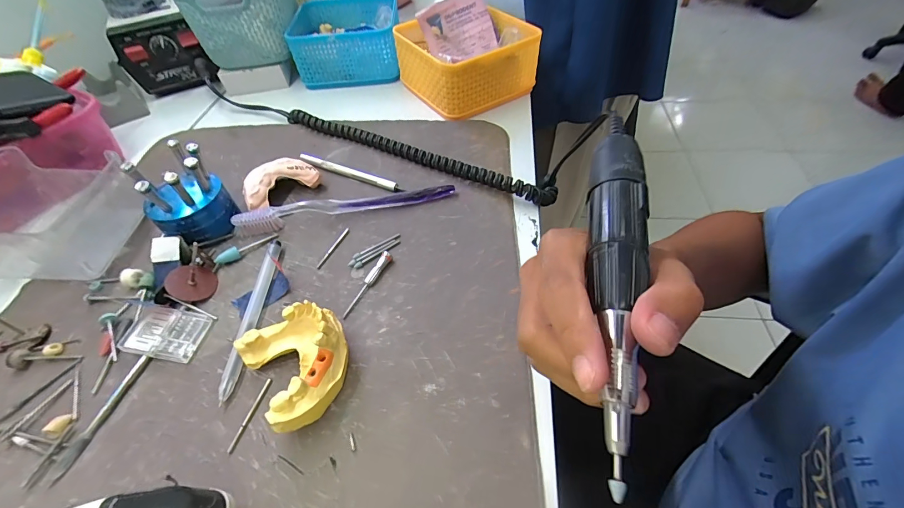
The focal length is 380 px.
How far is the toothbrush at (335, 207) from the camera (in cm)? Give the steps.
Edges: (233, 225), (455, 190)
Physical span parallel to the image plane ~ 19.5 cm
Span in the image = sqrt((455 - 233)**2 + (225 - 190)**2) = 225 px
Depth = focal length * physical span / span in the image = 380 * 19.5 / 225 = 32.9 cm
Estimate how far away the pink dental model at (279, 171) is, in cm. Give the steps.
Edges: (244, 198), (318, 170)
Physical span parallel to the image plane ~ 7.2 cm
Span in the image = sqrt((318 - 244)**2 + (198 - 170)**2) = 79 px
Depth = focal length * physical span / span in the image = 380 * 7.2 / 79 = 34.6 cm
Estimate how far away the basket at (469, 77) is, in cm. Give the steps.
Edges: (397, 58), (538, 58)
Physical span parallel to the image plane ~ 16.7 cm
Span in the image = 538 - 397 = 141 px
Depth = focal length * physical span / span in the image = 380 * 16.7 / 141 = 45.0 cm
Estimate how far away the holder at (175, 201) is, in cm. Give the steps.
Edges: (166, 141), (226, 237)
Physical span parallel to the image plane ~ 9.1 cm
Span in the image = sqrt((226 - 166)**2 + (237 - 141)**2) = 113 px
Depth = focal length * physical span / span in the image = 380 * 9.1 / 113 = 30.6 cm
